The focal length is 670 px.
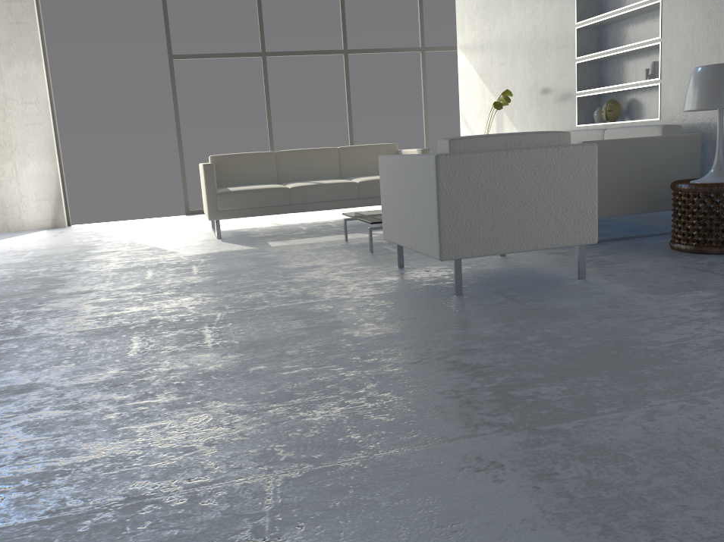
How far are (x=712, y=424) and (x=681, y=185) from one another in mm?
2279

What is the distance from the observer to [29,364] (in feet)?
7.36

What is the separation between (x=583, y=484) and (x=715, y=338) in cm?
106

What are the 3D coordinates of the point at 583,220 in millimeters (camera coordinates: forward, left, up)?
(2936, -966, 218)

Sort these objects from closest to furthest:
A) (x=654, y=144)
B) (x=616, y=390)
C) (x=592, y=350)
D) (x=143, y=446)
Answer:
(x=143, y=446), (x=616, y=390), (x=592, y=350), (x=654, y=144)

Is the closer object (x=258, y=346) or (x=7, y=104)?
(x=258, y=346)

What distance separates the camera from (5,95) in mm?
6828

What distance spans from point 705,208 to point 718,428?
7.25ft

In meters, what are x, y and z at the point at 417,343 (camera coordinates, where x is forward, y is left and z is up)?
(2.21, -0.18, -0.24)

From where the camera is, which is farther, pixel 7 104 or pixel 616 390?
pixel 7 104

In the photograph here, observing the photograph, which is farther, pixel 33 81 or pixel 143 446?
pixel 33 81

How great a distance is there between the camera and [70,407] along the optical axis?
5.98 ft

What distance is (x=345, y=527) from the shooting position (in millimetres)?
1164

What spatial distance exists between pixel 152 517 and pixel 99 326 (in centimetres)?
164

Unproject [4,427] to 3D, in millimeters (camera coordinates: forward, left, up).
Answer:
(1710, 912, -401)

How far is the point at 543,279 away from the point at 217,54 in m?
5.60

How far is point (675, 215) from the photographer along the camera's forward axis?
11.6 feet

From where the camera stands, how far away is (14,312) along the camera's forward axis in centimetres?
308

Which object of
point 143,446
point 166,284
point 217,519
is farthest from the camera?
point 166,284

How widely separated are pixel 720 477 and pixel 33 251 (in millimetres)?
5228

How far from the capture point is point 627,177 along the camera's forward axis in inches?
152

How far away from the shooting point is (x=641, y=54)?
4737 mm

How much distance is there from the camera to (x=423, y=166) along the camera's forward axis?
285cm
